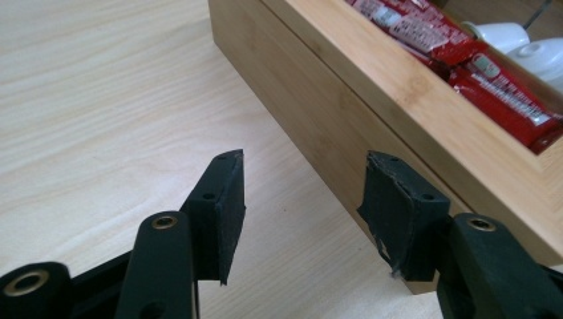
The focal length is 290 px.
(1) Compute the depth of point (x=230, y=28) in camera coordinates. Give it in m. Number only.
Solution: 0.196
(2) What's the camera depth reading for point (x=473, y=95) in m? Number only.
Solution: 0.124
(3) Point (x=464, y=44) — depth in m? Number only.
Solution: 0.130
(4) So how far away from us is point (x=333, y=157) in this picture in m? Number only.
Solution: 0.154
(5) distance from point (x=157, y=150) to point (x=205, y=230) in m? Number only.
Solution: 0.128
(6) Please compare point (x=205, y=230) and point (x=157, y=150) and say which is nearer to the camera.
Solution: point (x=205, y=230)
